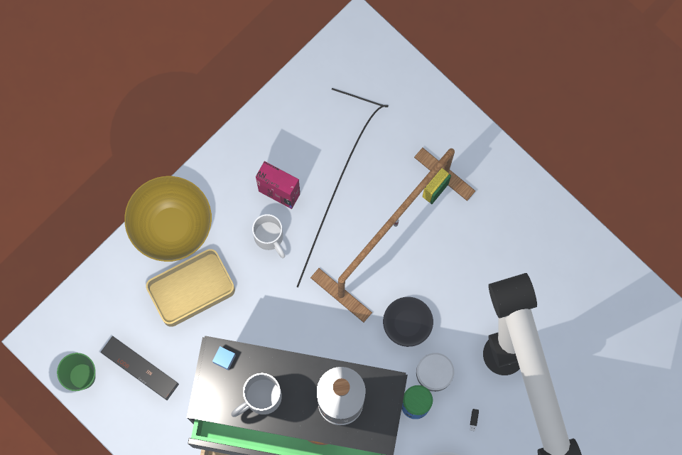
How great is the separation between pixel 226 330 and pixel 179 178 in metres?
0.36

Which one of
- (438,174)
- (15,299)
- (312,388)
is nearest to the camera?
(312,388)

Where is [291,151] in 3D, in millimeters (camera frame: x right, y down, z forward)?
(-115, -178, 3988)

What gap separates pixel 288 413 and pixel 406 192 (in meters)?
0.83

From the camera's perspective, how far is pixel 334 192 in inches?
156.14

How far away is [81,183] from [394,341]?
1.19 meters

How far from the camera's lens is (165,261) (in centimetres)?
386.0

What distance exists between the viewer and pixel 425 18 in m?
4.73

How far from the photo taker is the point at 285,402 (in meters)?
3.32

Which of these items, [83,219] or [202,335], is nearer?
[202,335]

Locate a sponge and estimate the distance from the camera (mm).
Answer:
[436,186], 3822 mm

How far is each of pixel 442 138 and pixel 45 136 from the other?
4.070 feet

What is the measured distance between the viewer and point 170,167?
4.65 m

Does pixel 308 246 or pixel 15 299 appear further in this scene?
pixel 15 299

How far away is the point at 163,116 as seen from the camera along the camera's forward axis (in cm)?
467.8

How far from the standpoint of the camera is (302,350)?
153.56 inches

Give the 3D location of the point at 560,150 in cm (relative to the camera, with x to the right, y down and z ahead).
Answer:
(59.7, -21.0, 466.5)

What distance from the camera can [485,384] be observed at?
3.89 metres
